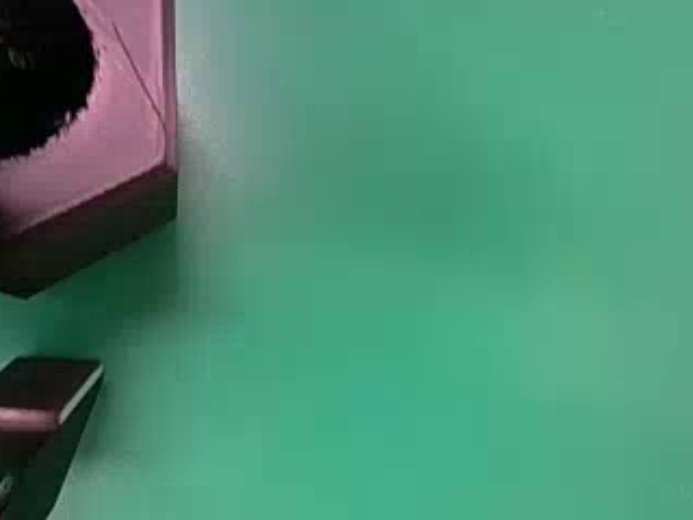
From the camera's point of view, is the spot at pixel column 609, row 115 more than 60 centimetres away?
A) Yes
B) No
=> B)
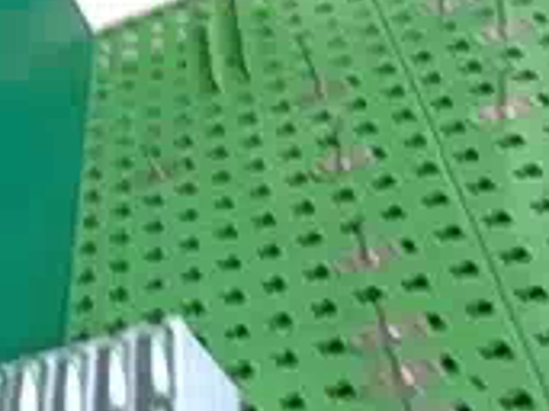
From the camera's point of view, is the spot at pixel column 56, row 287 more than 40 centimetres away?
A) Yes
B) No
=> A)
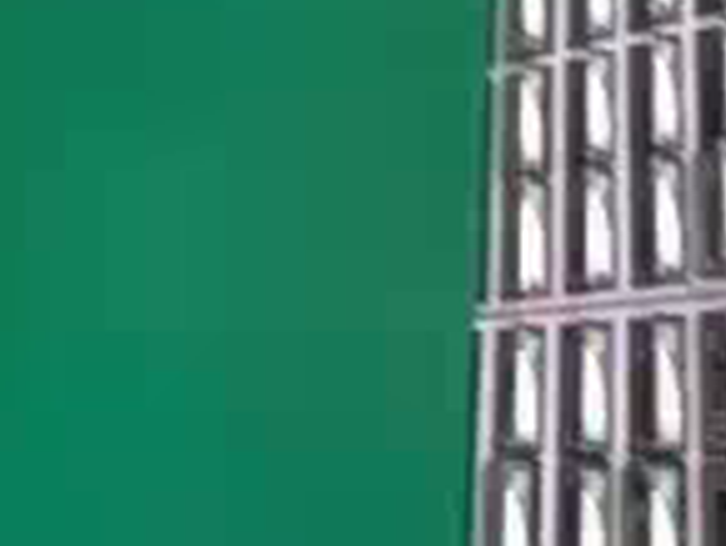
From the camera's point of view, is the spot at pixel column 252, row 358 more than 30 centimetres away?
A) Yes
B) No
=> A)
